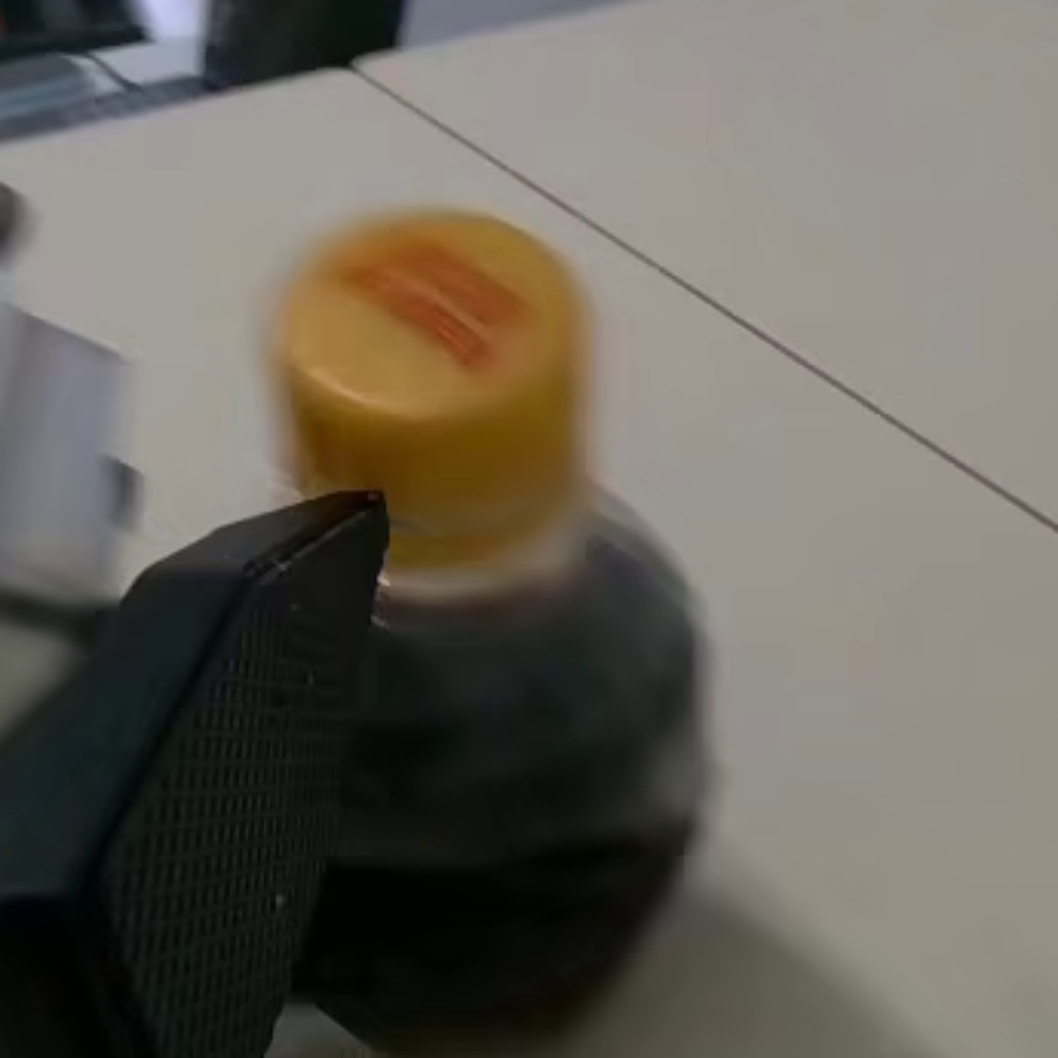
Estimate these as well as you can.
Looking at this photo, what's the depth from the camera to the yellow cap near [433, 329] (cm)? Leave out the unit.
11.6
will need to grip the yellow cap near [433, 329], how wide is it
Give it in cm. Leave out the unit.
2.8
